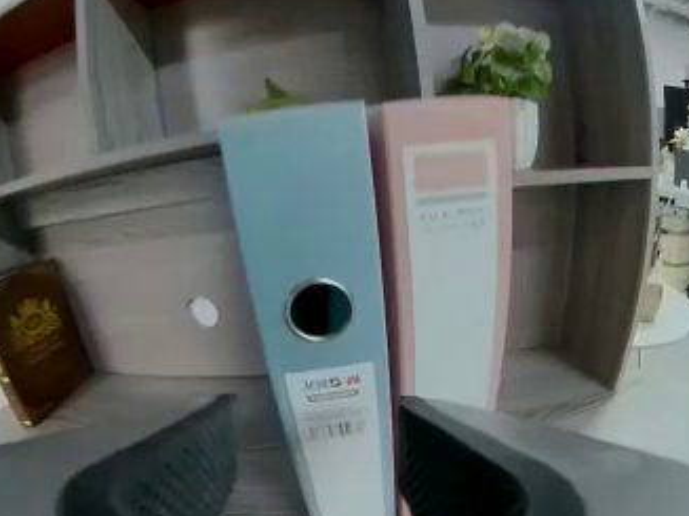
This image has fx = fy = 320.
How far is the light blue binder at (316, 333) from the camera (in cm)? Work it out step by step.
Real size ≈ 5.5 cm
Opposite edges: (262, 340), (384, 326)
Apparent size = sqrt((384 - 262)^2 + (340 - 326)^2) = 123 px
Depth = focal length * real size / apparent size = 320 * 5.5 / 123 = 14.3 cm
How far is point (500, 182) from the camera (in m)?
0.127
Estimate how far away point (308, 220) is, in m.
0.125
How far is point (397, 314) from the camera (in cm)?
14.5
